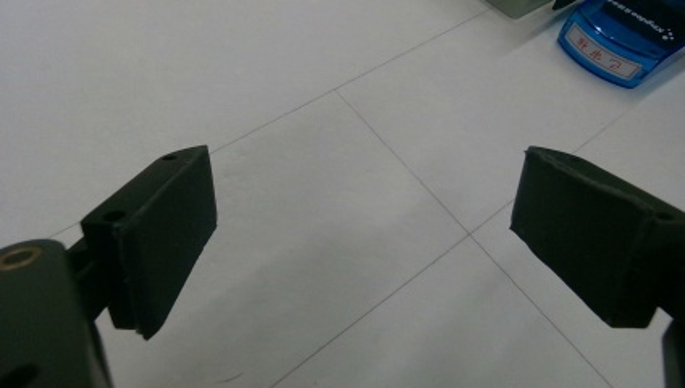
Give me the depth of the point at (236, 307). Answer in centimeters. 12.2 centimeters
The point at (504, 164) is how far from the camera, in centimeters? 15.2 centimeters
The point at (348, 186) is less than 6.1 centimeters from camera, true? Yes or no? No
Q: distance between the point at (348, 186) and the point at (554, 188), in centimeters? 8.1 centimeters
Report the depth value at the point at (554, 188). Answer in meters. 0.081 meters
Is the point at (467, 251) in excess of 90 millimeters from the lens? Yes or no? Yes
